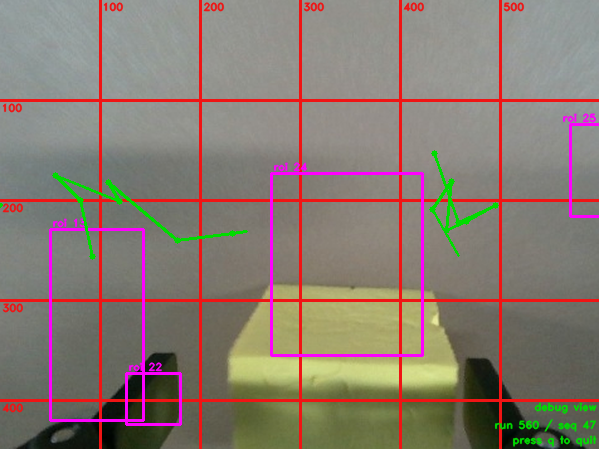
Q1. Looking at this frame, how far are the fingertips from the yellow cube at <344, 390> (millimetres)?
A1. 36

